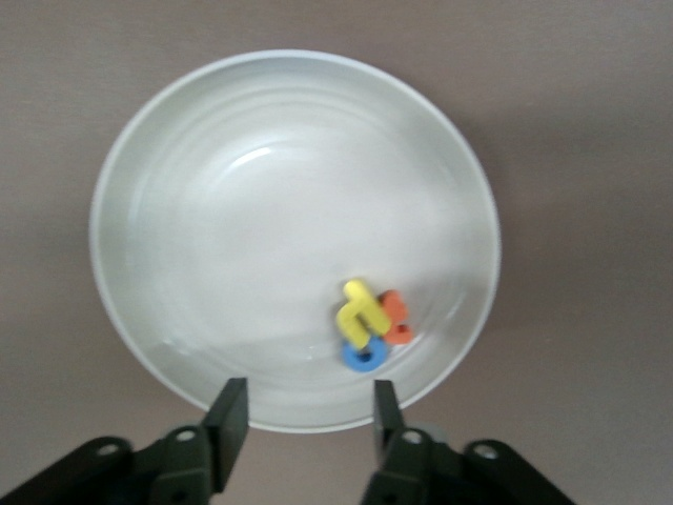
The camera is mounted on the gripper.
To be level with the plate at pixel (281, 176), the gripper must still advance 5.3 centimeters.
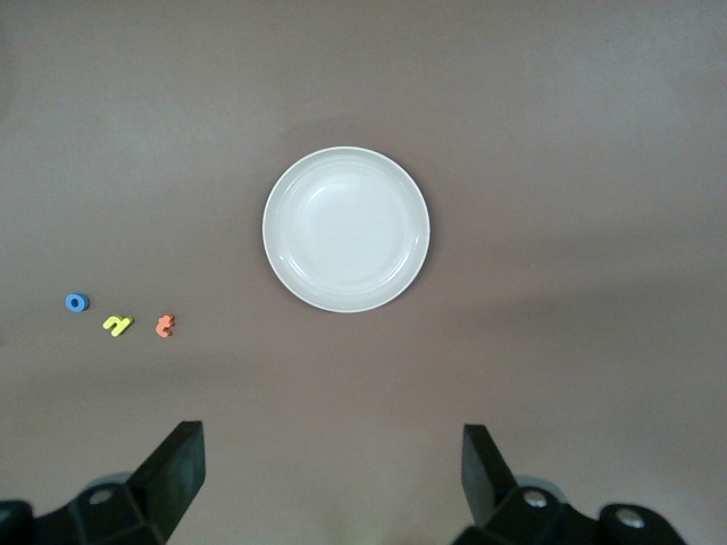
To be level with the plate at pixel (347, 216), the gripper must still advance 38.5 centimeters.
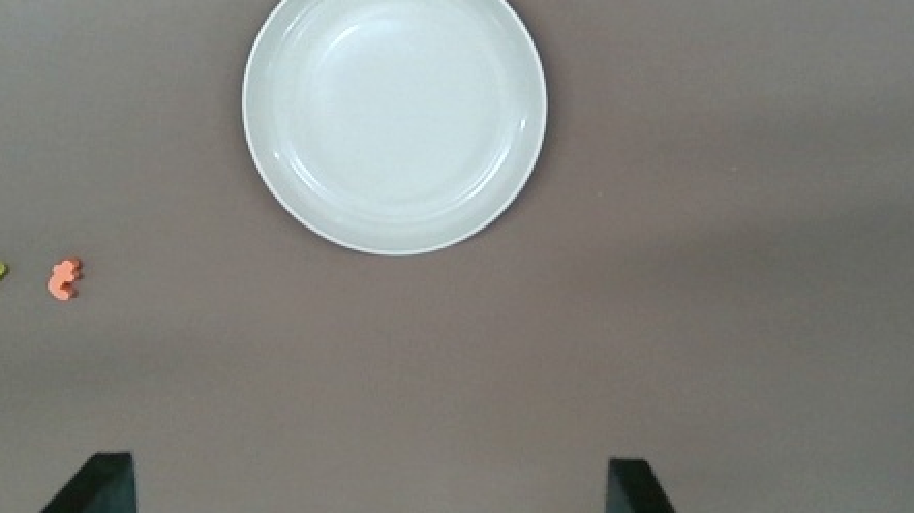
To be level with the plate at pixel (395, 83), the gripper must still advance 38.4 centimeters.
